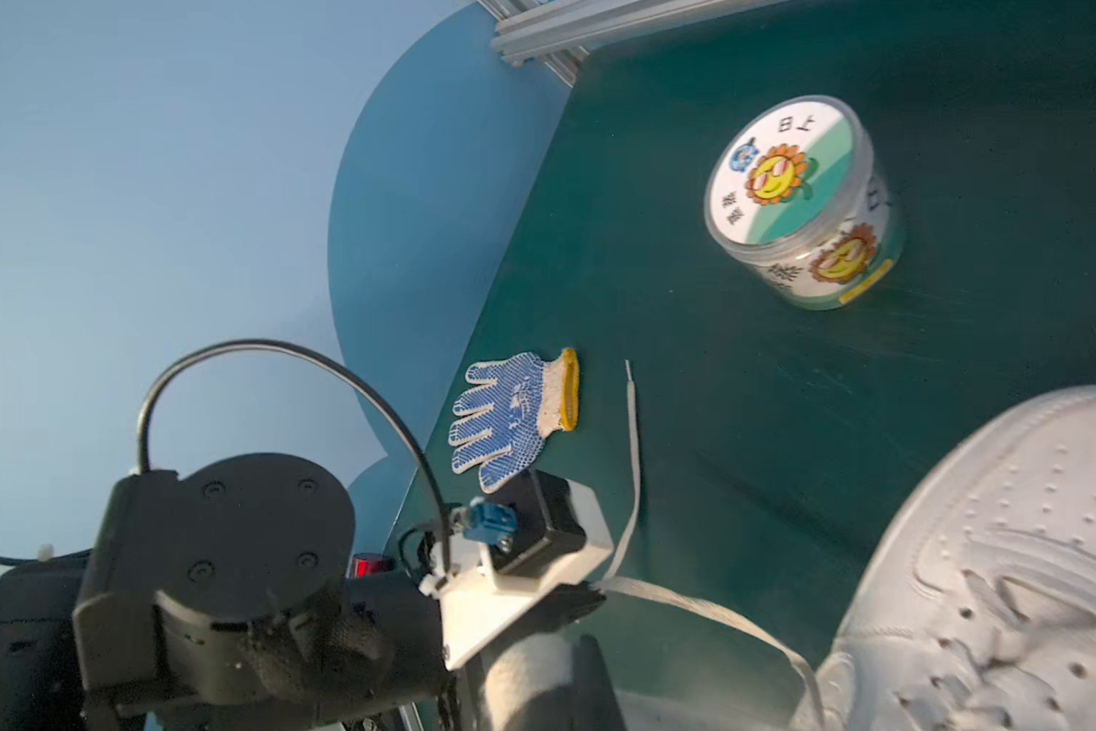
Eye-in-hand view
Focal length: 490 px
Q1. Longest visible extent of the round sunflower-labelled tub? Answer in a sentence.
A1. The physical length of the round sunflower-labelled tub comes to roughly 11.2 cm.

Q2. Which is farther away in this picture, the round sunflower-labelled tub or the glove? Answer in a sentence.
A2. Out of the round sunflower-labelled tub and the glove, the one further from the camera is the glove.

